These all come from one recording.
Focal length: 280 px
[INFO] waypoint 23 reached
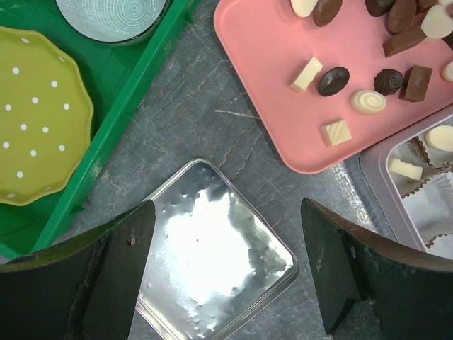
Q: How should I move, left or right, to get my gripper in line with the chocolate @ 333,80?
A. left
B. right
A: B
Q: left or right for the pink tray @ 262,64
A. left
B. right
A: B
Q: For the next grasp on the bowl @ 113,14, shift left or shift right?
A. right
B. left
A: B
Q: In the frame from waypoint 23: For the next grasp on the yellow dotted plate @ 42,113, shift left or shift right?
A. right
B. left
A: B
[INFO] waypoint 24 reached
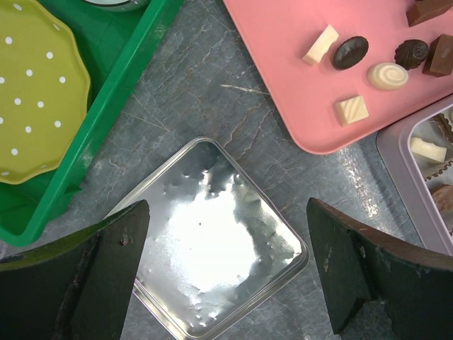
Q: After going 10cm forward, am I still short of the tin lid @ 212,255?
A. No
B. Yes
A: A
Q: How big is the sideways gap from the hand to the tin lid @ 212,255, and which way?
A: 1.8cm left.
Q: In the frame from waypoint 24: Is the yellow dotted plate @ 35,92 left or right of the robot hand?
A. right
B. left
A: B
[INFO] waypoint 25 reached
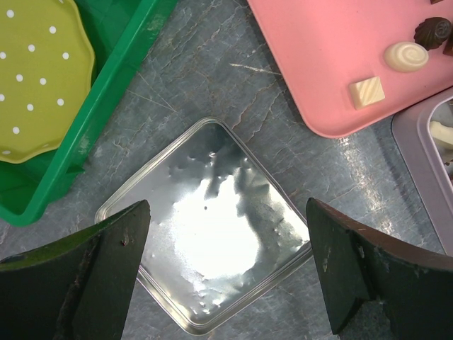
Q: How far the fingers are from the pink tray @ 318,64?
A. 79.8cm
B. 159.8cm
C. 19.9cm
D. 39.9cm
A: C
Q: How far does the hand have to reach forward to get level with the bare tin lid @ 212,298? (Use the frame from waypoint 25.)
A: 0.8cm.
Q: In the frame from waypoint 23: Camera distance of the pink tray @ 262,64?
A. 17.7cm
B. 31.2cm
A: B
